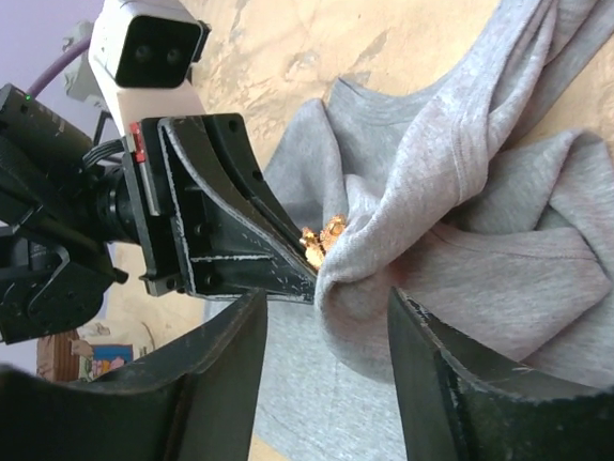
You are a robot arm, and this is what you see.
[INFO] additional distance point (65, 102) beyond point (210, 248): 47 cm
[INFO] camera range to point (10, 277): 27 cm
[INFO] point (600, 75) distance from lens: 18 cm
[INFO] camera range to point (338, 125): 31 cm
